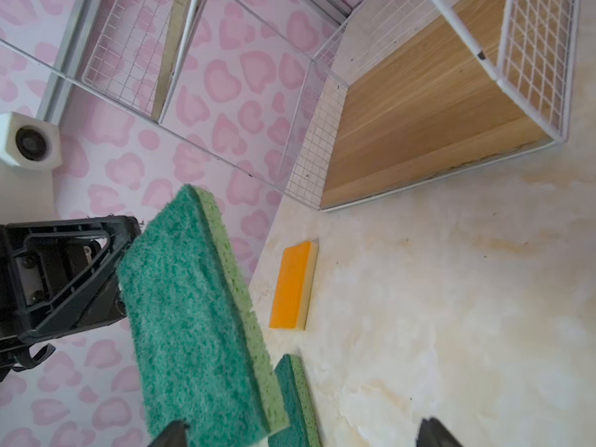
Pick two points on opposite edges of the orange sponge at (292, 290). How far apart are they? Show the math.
Real span ≈ 11.4 cm
Endpoints: (286, 328), (301, 243)
Span in pixels = sqrt((301 - 286)^2 + (328 - 243)^2) = 86 px
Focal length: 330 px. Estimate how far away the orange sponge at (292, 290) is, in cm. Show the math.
Depth = focal length * real span / span in pixels = 330 * 11.4 / 86 = 43.7 cm
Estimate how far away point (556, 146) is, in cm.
23.3
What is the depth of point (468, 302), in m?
0.25
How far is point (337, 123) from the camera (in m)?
0.53
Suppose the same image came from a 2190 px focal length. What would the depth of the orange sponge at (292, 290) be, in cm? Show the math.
Depth = focal length * real span / span in pixels = 2190 * 11.4 / 86 = 290.3 cm
